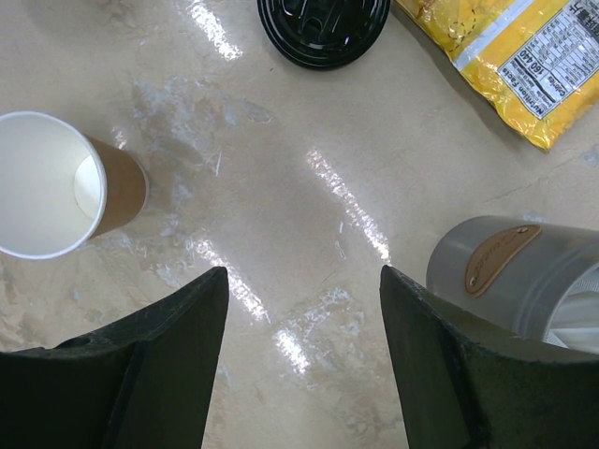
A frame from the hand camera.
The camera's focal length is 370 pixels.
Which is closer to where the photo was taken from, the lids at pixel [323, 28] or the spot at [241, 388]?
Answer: the lids at pixel [323, 28]
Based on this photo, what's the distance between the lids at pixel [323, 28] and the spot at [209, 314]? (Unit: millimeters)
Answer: ~233 mm
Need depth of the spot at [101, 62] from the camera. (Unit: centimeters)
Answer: ~29.6 cm
